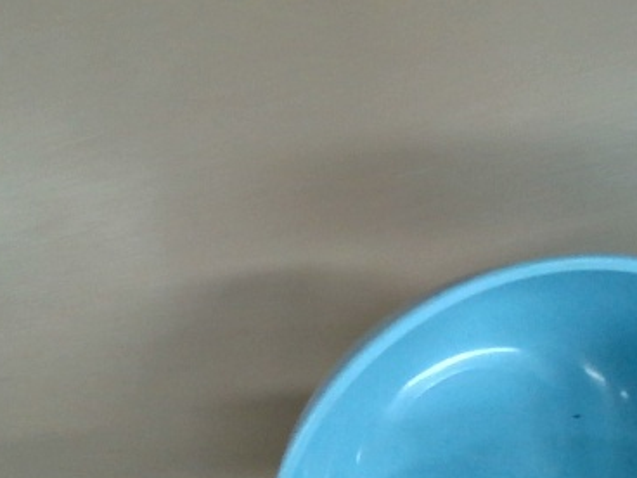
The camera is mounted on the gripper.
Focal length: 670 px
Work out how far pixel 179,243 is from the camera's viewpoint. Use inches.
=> It's 9.1in away.
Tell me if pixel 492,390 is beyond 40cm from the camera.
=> No
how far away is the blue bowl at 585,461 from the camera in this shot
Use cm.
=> I'd estimate 18.0cm.
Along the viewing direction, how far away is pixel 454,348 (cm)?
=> The depth is 17.8cm.
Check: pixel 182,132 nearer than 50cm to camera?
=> Yes
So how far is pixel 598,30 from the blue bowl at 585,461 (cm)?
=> Just about 14.6cm.
